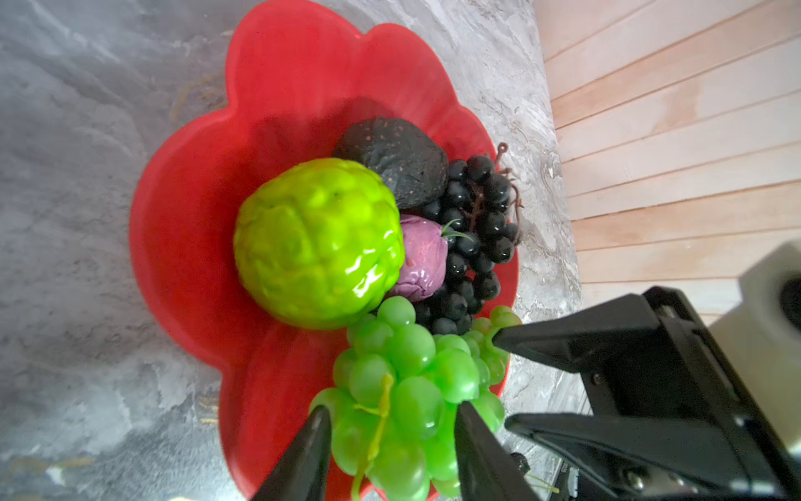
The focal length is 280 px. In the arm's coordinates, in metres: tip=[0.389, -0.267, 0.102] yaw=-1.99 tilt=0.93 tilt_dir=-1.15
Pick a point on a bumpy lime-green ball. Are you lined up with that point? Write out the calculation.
Bumpy lime-green ball: at (316, 243)
Going straight down, the gripper lands at: (336, 398)
Offset right in the image ≈ -0.023 m
Offset up in the image ≈ 0.056 m
Image right, in the arm's axes = (cos(yaw), sin(yaw)) = (cos(-1.99), sin(-1.99)) = (-0.407, -0.913)
Image up, in the arm's axes = (-sin(yaw), cos(yaw)) = (0.913, -0.407)
Move = offset right × image right + offset up × image up = -0.023 × (-0.407, -0.913) + 0.056 × (0.913, -0.407) = (0.060, -0.002) m
New position = tip + move = (0.389, -0.267) + (0.060, -0.002) = (0.449, -0.269) m
Distance to move = √(0.060² + (-0.002)²) = 0.060 m
Lined up (within 0.02 m)? 0.060 ≥ 0.02, so no
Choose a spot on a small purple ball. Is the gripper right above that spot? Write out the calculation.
Small purple ball: at (422, 256)
Going straight down, the gripper lands at: (336, 398)
Offset right in the image ≈ 0.052 m
Offset up in the image ≈ 0.063 m
Image right, in the arm's axes = (cos(yaw), sin(yaw)) = (cos(-1.99), sin(-1.99)) = (-0.407, -0.913)
Image up, in the arm's axes = (-sin(yaw), cos(yaw)) = (0.913, -0.407)
Move = offset right × image right + offset up × image up = 0.052 × (-0.407, -0.913) + 0.063 × (0.913, -0.407) = (0.036, -0.073) m
New position = tip + move = (0.389, -0.267) + (0.036, -0.073) = (0.425, -0.340) m
Distance to move = √(0.036² + (-0.073)²) = 0.081 m
Lined up (within 0.02 m)? 0.081 ≥ 0.02, so no
